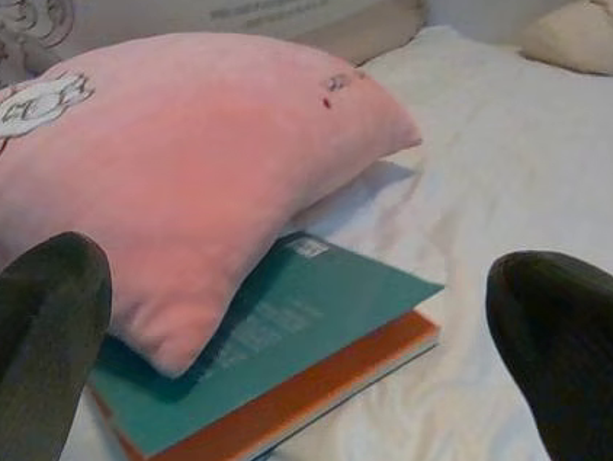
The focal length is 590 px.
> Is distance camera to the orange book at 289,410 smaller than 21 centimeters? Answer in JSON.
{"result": false}
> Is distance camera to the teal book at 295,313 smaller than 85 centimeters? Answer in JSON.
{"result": true}
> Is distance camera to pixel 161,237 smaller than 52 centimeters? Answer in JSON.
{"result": true}
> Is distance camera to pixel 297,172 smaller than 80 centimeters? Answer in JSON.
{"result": true}
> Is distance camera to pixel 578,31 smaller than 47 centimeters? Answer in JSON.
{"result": false}
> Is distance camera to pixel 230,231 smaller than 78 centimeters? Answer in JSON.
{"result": true}
